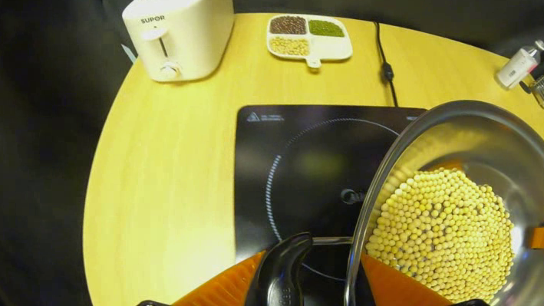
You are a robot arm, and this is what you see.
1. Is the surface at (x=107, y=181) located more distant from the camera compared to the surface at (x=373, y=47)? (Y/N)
N
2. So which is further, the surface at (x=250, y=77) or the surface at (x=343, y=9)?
The surface at (x=343, y=9)
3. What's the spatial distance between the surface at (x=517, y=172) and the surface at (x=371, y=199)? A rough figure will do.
Roughly 19 cm
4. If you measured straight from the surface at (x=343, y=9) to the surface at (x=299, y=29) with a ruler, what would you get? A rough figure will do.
Roughly 14 cm
